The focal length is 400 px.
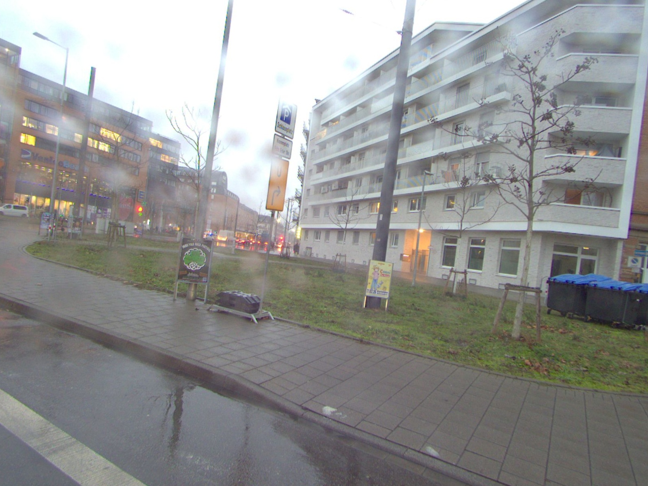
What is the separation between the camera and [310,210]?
5653cm

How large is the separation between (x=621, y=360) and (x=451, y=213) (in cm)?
2428

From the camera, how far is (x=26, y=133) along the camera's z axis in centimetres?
7643

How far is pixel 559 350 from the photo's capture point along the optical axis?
714 cm

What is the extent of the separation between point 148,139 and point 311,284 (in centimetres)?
1020

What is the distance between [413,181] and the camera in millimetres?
35012

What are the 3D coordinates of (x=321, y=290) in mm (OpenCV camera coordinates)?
(-78, 1487, 12795)

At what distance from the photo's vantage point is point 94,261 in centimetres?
1284

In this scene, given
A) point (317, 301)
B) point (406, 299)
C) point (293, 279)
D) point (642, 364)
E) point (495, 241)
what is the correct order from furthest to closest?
point (495, 241) > point (293, 279) > point (406, 299) > point (317, 301) > point (642, 364)

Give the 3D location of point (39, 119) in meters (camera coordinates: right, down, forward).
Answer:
(-56.53, -23.65, 78.59)

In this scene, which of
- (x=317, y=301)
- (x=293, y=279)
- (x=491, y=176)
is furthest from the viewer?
(x=293, y=279)

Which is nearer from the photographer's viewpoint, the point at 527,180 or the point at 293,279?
the point at 527,180

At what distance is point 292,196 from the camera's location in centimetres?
713

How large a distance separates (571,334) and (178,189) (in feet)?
127

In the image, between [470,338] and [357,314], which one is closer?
[470,338]

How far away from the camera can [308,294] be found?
11716 mm

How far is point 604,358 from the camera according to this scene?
284 inches

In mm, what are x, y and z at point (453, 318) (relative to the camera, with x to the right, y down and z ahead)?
(3295, 1850, 10198)

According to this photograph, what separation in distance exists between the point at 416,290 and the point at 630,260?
43.9 feet

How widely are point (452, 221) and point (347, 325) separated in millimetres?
25244

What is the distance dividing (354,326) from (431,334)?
161 centimetres

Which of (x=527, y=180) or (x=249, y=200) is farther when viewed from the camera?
(x=527, y=180)

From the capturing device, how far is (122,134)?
54.3 ft
